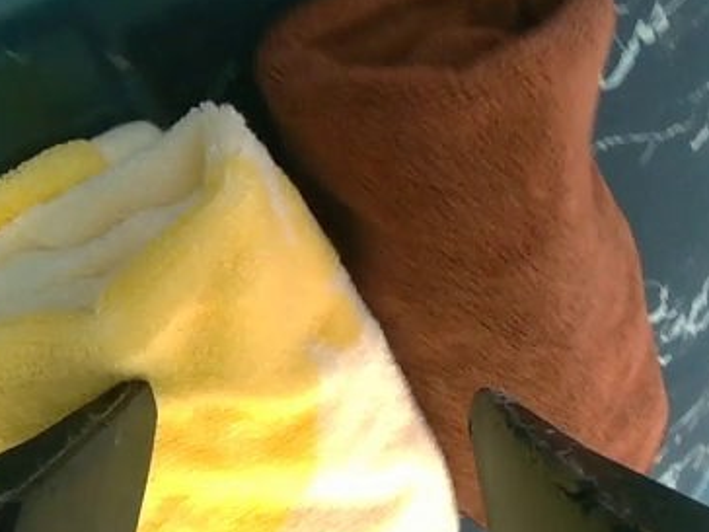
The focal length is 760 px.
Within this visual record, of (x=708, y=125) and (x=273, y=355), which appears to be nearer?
(x=273, y=355)

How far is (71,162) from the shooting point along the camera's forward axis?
0.157 meters

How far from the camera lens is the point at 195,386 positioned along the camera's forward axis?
0.143 m

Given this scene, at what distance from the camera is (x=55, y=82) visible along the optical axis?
165 millimetres

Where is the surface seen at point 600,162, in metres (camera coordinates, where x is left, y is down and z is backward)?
(-0.090, -0.037, -0.284)

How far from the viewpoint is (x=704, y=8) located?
288 mm

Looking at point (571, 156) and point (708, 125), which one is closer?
point (571, 156)

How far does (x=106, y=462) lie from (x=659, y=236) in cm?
27.1

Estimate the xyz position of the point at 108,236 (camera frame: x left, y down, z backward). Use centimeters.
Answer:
(4.8, -0.6, -14.6)

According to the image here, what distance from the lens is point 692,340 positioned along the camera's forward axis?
37.0cm

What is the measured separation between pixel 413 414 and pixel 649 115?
175 millimetres

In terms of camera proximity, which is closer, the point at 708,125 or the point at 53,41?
the point at 53,41

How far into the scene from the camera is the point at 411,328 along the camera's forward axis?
0.170m

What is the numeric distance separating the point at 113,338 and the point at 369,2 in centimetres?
10.9

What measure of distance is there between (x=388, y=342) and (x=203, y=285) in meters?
0.052

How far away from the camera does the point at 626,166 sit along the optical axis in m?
0.294

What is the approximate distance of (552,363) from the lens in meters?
0.175

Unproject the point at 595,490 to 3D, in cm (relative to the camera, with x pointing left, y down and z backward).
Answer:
(-2.9, 2.8, -9.3)

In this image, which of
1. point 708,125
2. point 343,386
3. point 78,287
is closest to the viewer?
point 78,287

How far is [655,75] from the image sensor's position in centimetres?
28.6

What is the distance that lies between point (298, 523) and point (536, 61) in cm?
10.7

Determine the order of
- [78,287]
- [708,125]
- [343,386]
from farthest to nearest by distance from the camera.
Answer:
[708,125] > [343,386] > [78,287]
